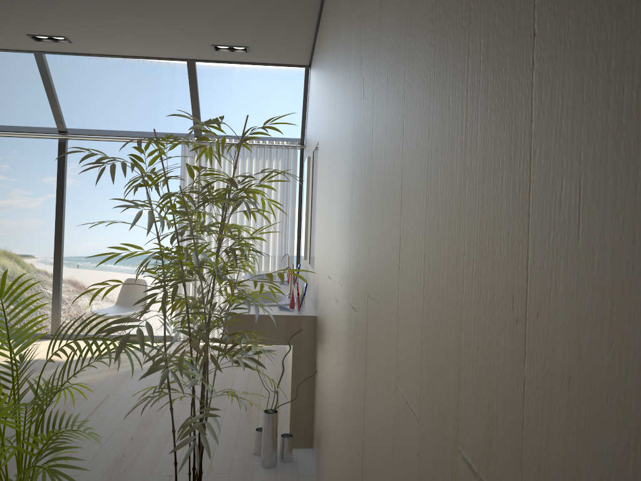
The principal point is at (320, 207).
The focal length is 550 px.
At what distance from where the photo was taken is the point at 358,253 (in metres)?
1.60

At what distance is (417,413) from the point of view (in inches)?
35.1

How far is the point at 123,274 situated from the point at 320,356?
13791 mm

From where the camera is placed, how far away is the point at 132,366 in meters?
2.00

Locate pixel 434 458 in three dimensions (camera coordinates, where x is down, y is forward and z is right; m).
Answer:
(0.36, 0.79, 0.16)

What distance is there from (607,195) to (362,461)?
121 centimetres

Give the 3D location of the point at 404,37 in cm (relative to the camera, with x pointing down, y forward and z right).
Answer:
(-33, 109, 16)

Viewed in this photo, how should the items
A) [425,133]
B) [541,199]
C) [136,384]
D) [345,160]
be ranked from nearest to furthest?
[541,199] → [425,133] → [345,160] → [136,384]

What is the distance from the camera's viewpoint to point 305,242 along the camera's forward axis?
4.64 m

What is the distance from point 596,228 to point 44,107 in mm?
16254

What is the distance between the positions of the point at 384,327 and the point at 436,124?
1.72 ft

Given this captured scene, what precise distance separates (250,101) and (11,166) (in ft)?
21.3

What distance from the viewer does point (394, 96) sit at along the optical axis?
3.82 feet

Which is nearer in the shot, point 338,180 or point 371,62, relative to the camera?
point 371,62

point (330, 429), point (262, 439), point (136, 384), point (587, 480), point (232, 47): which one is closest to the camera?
point (587, 480)

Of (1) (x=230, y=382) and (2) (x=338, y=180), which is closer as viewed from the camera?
(2) (x=338, y=180)

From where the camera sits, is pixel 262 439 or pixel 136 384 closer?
pixel 262 439

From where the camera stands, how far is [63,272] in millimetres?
14871

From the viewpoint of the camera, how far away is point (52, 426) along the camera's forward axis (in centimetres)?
216

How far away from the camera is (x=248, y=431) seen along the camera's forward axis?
3.46m

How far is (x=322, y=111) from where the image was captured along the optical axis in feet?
11.1

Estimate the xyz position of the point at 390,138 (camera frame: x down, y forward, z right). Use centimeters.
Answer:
(-15, 119, 15)

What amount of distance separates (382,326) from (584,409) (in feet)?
2.64
